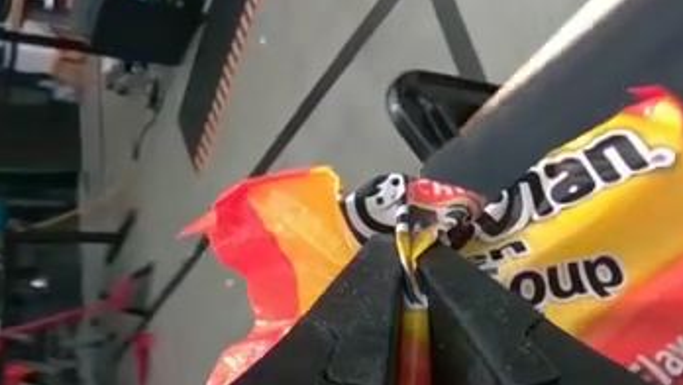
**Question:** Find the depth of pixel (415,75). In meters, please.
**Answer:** Depth: 0.289 meters.

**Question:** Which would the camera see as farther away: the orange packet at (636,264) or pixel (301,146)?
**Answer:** Probably pixel (301,146).

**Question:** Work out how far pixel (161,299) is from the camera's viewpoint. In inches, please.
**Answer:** 125.7 inches or so.

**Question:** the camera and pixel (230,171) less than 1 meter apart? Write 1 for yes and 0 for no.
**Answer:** 0

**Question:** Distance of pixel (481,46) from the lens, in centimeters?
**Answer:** Depth: 139.9 centimeters.

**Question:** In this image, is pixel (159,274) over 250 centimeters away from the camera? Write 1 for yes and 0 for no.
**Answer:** 1

